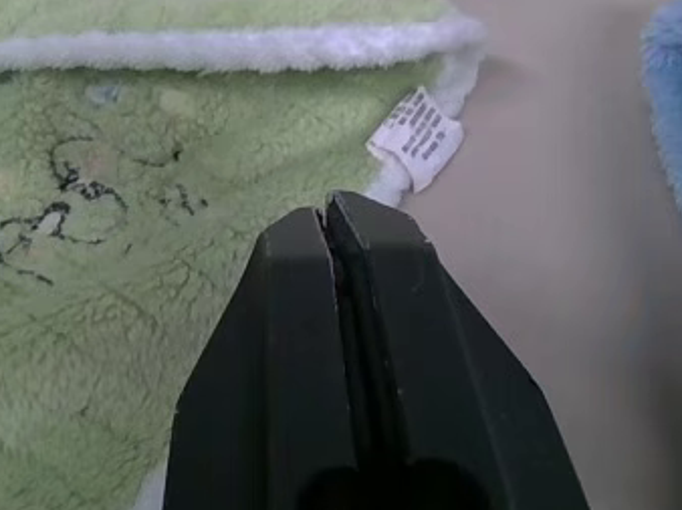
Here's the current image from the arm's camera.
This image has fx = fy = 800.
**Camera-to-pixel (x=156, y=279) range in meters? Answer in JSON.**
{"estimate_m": 0.163}

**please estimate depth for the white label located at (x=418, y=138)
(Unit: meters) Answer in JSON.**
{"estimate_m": 0.181}

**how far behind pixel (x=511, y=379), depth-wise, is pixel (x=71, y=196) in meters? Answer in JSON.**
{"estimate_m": 0.103}

